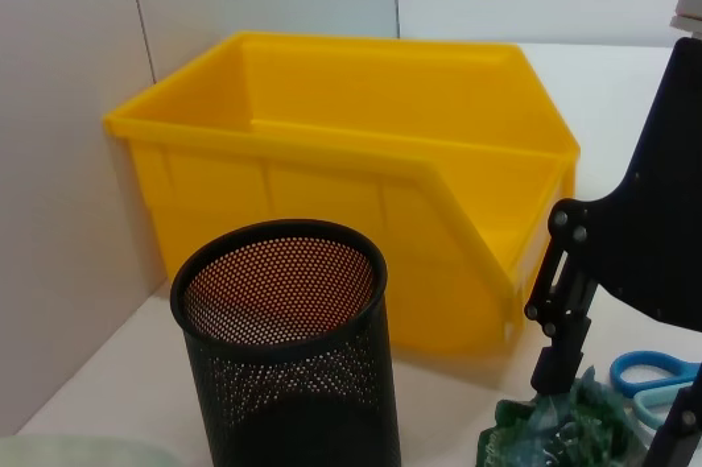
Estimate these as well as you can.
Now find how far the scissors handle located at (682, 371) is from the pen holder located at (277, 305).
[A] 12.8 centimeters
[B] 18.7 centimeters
B
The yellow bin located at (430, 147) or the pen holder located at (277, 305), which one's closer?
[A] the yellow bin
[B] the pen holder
B
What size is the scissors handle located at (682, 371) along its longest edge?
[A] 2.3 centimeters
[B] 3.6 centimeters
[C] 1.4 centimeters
B
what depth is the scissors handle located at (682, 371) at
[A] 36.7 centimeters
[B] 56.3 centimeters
A
